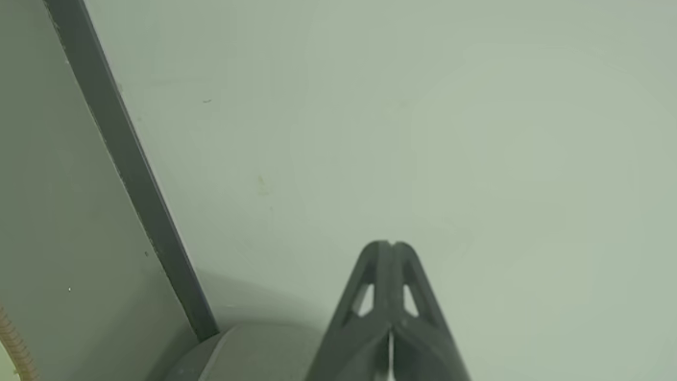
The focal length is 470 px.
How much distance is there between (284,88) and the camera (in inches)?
23.93

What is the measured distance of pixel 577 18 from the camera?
499 millimetres

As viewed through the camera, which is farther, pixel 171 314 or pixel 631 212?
pixel 171 314

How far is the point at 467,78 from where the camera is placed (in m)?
0.567

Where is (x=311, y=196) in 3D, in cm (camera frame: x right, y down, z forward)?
(-3.6, 0.9, 67.1)

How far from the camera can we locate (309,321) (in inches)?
30.29

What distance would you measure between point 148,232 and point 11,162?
222 millimetres

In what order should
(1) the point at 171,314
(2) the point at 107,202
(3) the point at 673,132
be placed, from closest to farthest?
(3) the point at 673,132 < (2) the point at 107,202 < (1) the point at 171,314

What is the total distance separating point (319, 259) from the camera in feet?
2.347

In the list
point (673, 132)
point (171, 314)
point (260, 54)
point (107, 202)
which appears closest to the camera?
point (673, 132)

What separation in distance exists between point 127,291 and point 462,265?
1.679 feet

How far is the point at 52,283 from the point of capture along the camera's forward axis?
1.995 ft

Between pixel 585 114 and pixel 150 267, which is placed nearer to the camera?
pixel 585 114

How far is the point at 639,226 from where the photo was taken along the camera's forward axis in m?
0.548

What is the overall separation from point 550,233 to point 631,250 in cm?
10.2

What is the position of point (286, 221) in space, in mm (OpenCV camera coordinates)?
(-74, 46, 694)

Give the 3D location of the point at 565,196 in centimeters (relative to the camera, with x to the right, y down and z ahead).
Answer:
(28.1, 0.6, 55.9)

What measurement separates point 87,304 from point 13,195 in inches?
7.16

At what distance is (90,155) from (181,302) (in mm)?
281

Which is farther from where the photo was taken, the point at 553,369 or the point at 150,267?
the point at 150,267

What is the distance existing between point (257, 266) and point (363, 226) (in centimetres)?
18.6

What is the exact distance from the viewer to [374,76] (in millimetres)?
584

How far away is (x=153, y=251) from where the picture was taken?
2.575 feet
